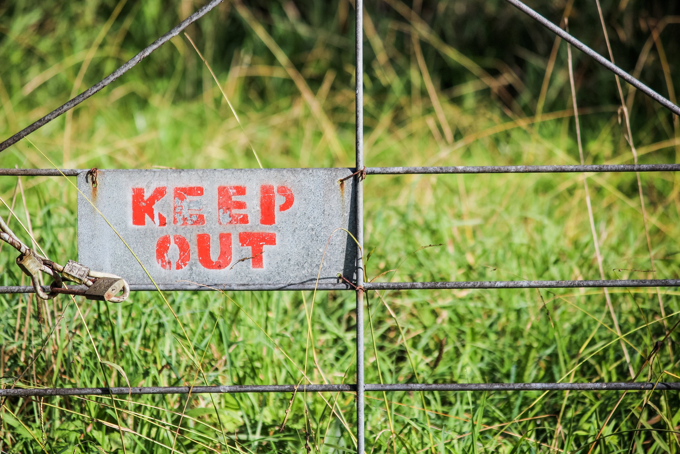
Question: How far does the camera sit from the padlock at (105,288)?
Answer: Roughly 0.702 m from the viewpoint.

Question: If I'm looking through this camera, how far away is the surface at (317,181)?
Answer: Approximately 0.741 m.

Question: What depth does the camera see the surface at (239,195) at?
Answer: Depth: 0.740 m.

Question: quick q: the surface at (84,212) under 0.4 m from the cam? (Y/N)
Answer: N

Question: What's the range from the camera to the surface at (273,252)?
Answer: Approximately 0.750 m.

